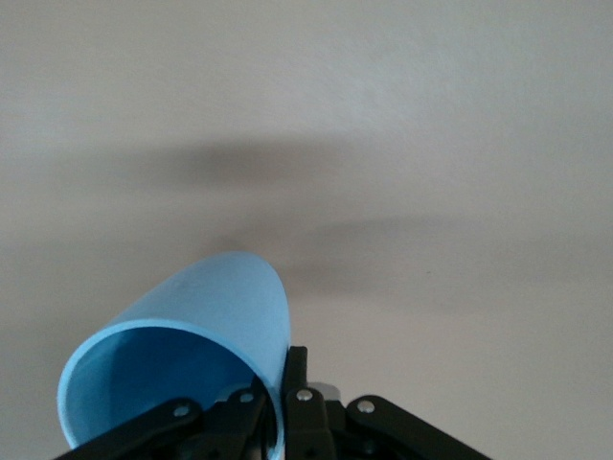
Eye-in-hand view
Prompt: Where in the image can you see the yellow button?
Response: I can't see the yellow button here.

